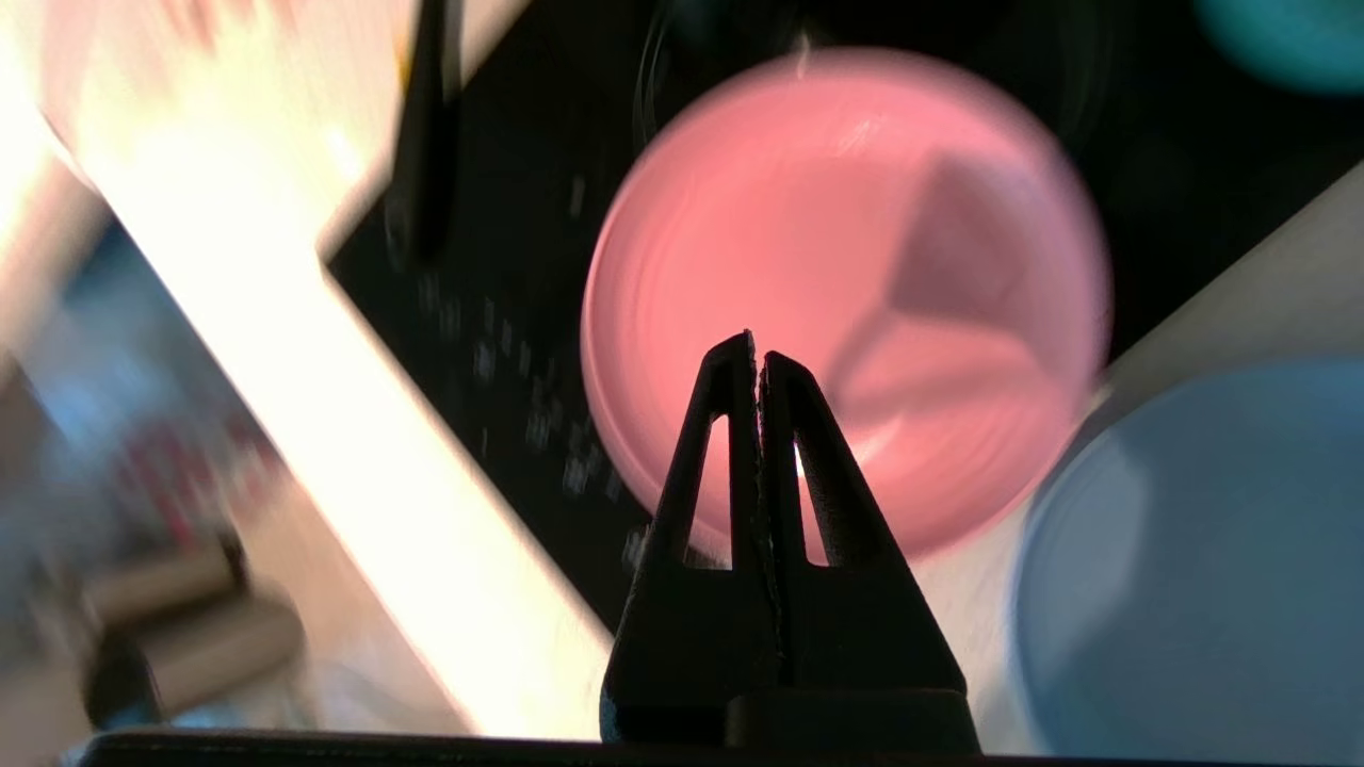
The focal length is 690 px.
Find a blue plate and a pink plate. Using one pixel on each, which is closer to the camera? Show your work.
Blue plate: at (1205, 565), depth ≈ 25.6 cm
Pink plate: at (842, 265), depth ≈ 28.7 cm
Compare the depths: 25.6 < 28.7
Closer to the camera: blue plate
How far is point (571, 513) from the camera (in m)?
0.342
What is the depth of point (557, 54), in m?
0.333
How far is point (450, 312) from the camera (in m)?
0.355
